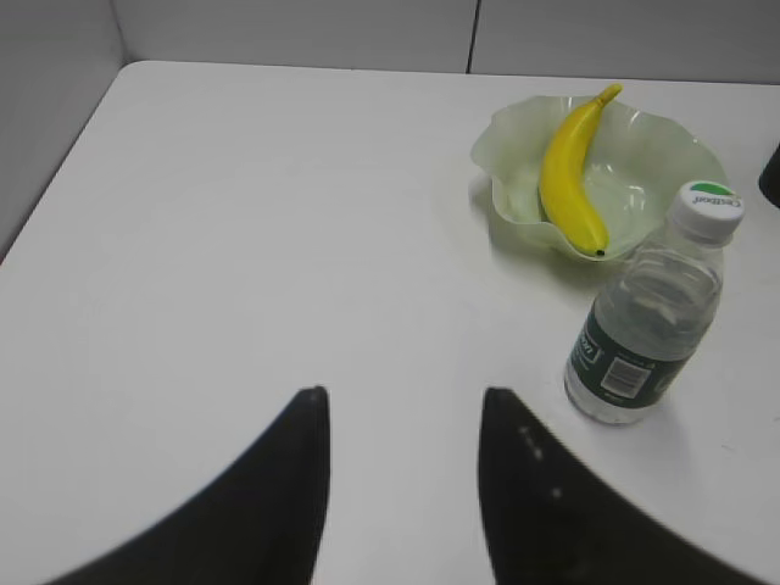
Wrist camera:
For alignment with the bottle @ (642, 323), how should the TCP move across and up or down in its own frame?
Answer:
right by 13.4cm; down by 7.0cm
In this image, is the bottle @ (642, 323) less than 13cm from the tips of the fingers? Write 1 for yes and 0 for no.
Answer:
0
